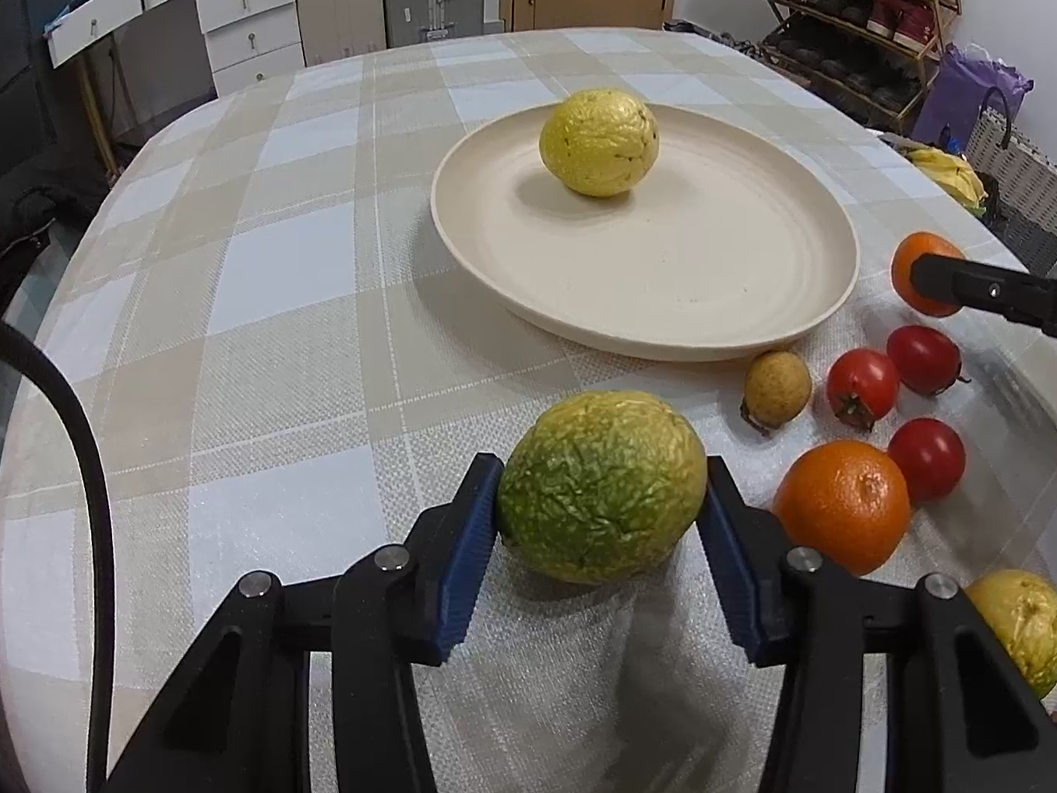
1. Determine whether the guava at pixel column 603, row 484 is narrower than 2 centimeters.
no
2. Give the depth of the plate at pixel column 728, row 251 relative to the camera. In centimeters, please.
Around 21.1 centimeters.
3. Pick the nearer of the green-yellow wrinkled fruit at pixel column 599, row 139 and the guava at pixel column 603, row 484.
The guava is closest.
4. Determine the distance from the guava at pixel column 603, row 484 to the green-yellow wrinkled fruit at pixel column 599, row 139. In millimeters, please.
152 millimeters
